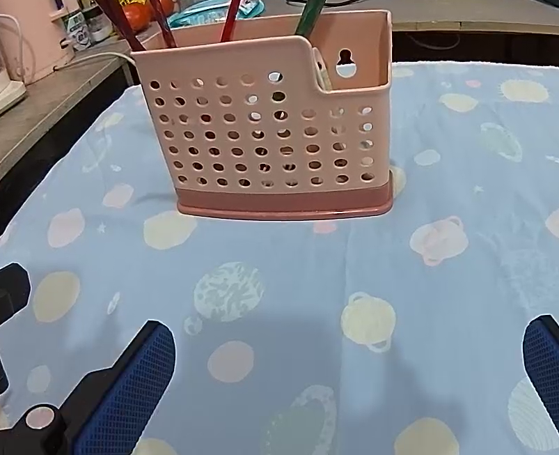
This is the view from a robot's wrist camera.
camera to the point at (289, 304) distance pls
=> 0.282 metres.
Does the pink perforated utensil holder seen at (272, 136) appear deeper in the image than the point at (50, 97)? Yes or no?
=> No.
How far back from the lens is the point at (53, 67)?
=> 0.718 metres.
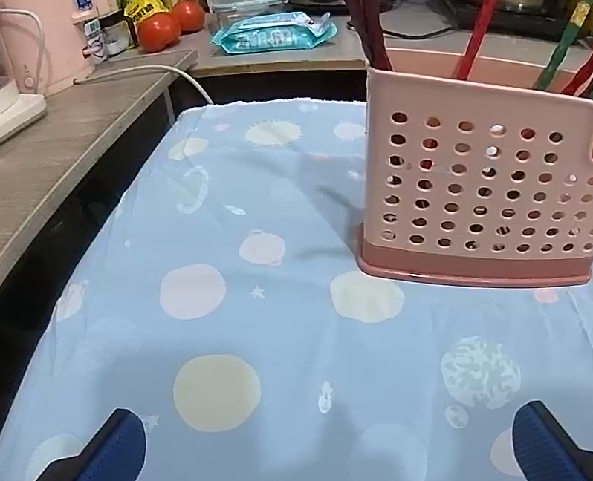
camera to the blue dotted tablecloth seen at (293, 328) distance pls
=> 0.288 metres.
Does the pink kettle seen at (50, 9) appear deeper in the image than the red chopstick seen at (484, 15)? Yes or no?
=> Yes.
How far back from the lens is the pink perforated utensil holder seen at (487, 194)?
=> 0.266 metres.
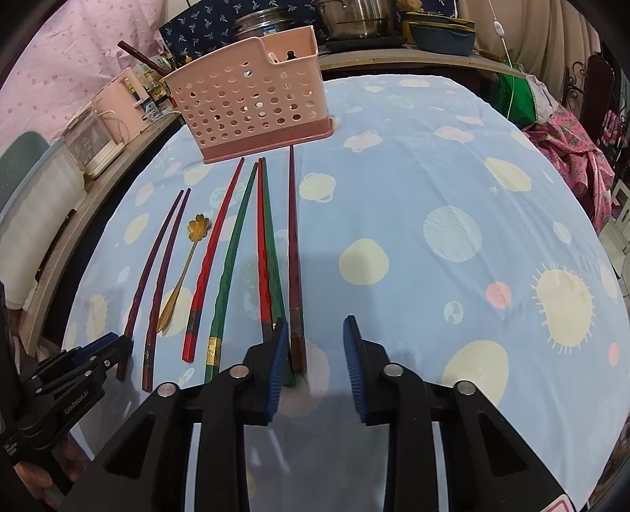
camera to the pink perforated utensil basket seen at (252, 96) distance pls
=> 0.221 metres.
Does the gold flower spoon seen at (198, 228) appear deeper in the image than the point at (443, 425)? Yes or no?
=> Yes.
How far back from the lens is the point at (239, 116)?
=> 0.241 metres.
